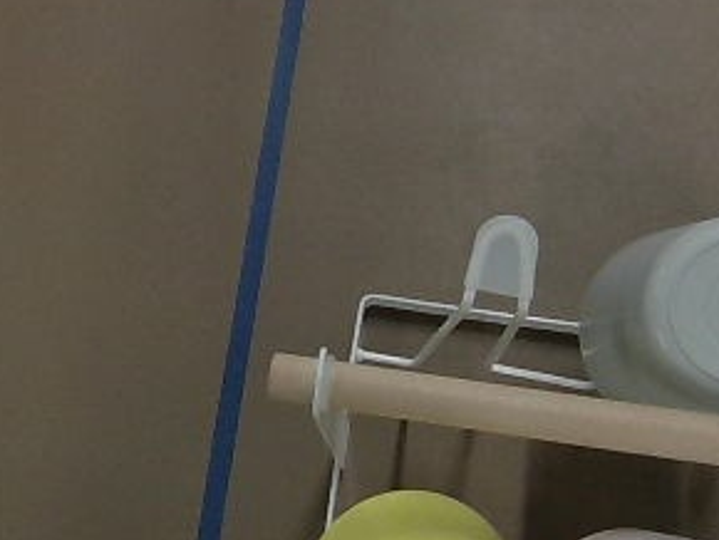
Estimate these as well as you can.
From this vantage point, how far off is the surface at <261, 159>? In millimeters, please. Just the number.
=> 534
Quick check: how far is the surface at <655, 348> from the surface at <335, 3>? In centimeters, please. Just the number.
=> 27.5
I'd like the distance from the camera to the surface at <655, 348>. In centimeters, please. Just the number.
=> 34.7
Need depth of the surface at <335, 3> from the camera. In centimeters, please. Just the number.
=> 55.4
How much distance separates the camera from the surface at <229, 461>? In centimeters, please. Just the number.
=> 49.7
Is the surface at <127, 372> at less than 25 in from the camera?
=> yes
